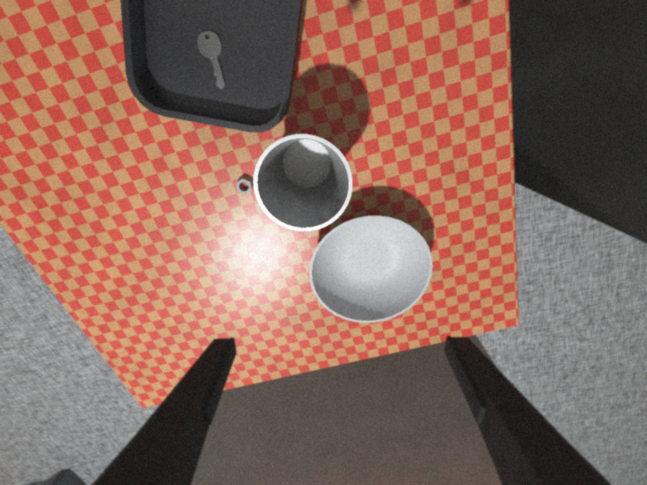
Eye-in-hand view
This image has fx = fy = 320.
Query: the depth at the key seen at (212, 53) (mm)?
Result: It's 308 millimetres away.
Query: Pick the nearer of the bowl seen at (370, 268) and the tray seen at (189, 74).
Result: Closer: the tray
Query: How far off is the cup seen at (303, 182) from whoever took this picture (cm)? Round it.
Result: Close to 36 centimetres.
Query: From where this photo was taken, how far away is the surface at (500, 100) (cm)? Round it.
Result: Around 33 centimetres.
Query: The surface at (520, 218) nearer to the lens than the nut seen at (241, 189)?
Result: No
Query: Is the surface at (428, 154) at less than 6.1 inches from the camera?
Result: No
